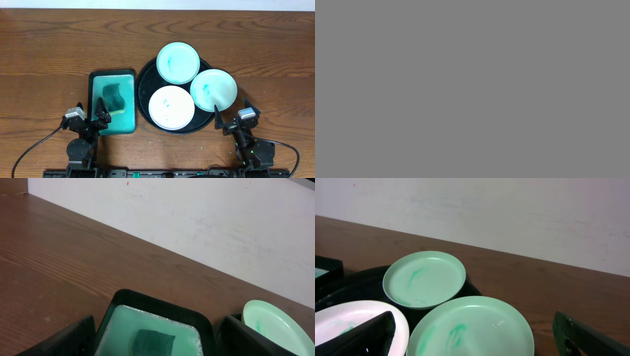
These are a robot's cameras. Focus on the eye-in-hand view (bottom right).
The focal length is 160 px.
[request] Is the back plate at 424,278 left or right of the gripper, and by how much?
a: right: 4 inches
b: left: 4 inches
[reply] b
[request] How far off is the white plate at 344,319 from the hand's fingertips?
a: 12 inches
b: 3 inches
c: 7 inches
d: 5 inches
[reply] a
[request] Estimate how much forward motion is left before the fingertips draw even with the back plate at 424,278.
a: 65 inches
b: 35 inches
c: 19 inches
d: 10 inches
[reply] d
